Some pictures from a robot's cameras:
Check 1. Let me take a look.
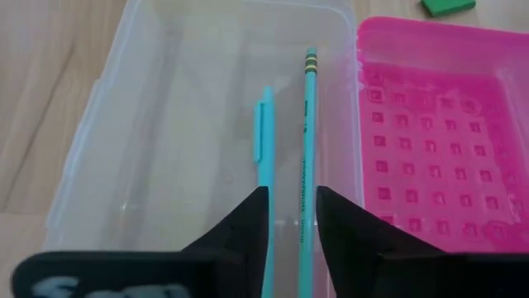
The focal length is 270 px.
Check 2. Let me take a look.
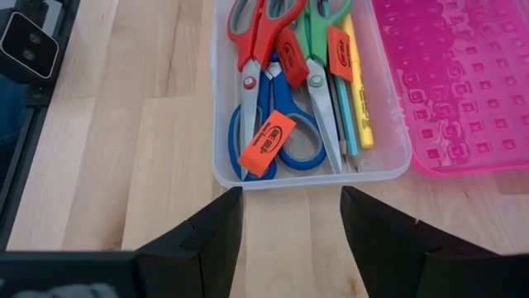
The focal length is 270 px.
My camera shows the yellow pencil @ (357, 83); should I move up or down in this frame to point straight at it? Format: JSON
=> {"answer": "up"}
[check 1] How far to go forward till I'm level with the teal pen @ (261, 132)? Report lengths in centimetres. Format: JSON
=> {"answer_cm": 5.9}
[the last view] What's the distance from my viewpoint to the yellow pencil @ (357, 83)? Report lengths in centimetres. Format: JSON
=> {"answer_cm": 22.0}
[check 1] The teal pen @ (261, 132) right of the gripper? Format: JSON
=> {"answer": false}
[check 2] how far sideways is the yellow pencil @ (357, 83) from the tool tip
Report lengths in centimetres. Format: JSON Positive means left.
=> {"left_cm": -6.5}
